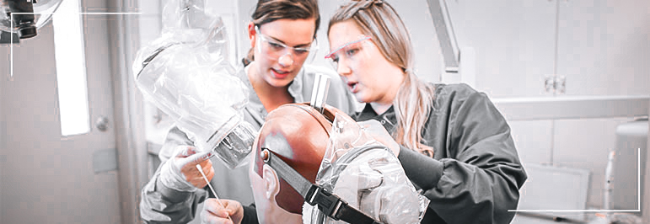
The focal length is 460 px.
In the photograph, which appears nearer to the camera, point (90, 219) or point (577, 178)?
point (90, 219)

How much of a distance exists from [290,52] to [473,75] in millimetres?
545

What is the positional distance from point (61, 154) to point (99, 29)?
32cm

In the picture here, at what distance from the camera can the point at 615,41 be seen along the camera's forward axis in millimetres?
1407

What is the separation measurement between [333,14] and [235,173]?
0.50 m

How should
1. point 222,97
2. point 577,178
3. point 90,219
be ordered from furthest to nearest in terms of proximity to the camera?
point 577,178 > point 90,219 > point 222,97

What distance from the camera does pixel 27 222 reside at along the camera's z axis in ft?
3.72

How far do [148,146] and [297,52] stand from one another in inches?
18.1

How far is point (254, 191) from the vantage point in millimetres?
1030

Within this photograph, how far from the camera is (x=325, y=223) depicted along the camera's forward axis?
897 mm

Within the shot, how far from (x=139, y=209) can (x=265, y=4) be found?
2.08ft

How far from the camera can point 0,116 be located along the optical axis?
1.08 m

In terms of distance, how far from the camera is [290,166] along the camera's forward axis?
0.90 m

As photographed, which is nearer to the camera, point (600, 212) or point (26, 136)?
point (26, 136)

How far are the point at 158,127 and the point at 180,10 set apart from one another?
1.02ft

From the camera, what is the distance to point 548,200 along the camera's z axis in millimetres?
1396

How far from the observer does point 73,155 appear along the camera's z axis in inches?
45.2

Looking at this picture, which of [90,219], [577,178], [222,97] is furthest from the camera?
[577,178]

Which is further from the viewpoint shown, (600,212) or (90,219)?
(600,212)

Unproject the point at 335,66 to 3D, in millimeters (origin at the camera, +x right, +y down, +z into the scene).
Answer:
(27, -123, 1236)

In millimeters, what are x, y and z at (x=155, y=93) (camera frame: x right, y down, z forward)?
(-368, -41, 1007)

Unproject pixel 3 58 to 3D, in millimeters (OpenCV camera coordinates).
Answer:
(-759, -127, 1095)

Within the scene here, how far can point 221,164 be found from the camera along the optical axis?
121 centimetres
